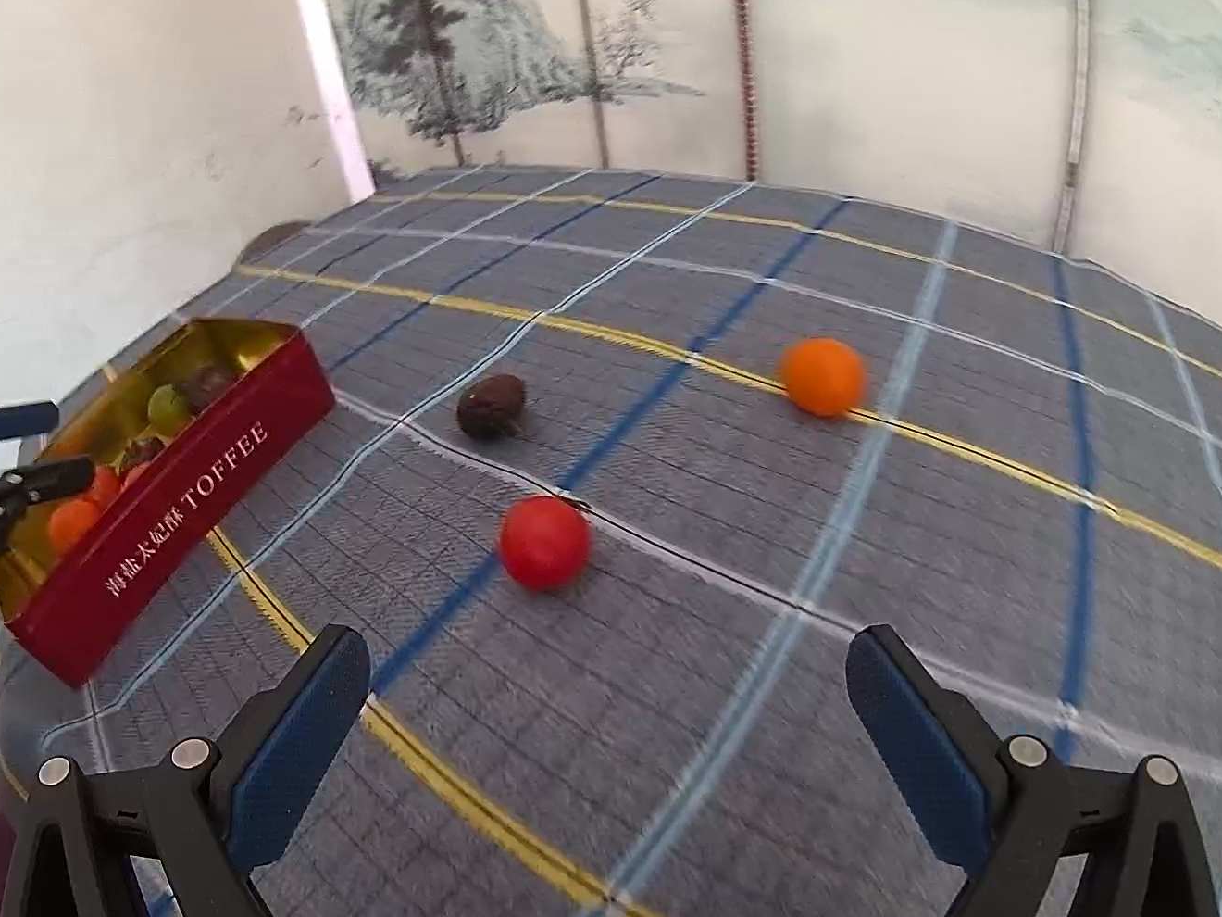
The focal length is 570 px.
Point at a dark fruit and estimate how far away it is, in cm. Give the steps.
Position in the image: (490, 409)
Edges: (457, 407), (524, 407)
Size in the image = 524 - 457 = 67 px
Actual size ~ 3.0 cm
Distance from the camera = focal length * actual size / size in the image = 570 * 3.0 / 67 = 25.5 cm
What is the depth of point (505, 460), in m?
0.247
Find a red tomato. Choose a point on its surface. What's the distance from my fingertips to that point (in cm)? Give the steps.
Where the fingertips would meet: at (613, 620), depth ~ 12.9 cm
Red tomato: at (546, 535), depth ~ 18.1 cm
Ahead = object depth - fingertip depth = 18.1 - 12.9 = 5.2 cm
Right of the fingertips ~ -2.1 cm
Down from the fingertips ~ -1.3 cm
Straight-line distance = sqrt(ahead**2 + right**2 + down**2) = sqrt(5.2**2 + (-2.1)**2 + (-1.3)**2) = 5.8 cm
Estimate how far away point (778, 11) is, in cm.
59.9
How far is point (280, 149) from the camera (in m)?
1.427
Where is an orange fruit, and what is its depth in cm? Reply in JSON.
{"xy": [824, 376], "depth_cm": 22.7}
